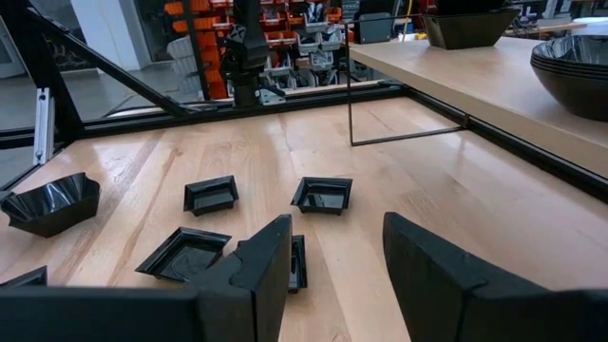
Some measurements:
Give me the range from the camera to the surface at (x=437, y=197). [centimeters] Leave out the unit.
37.8
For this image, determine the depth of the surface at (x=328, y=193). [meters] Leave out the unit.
0.388
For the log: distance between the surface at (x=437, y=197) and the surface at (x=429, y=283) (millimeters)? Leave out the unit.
331
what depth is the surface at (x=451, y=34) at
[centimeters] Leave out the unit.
34.8
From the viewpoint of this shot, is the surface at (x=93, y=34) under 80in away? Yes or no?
No.
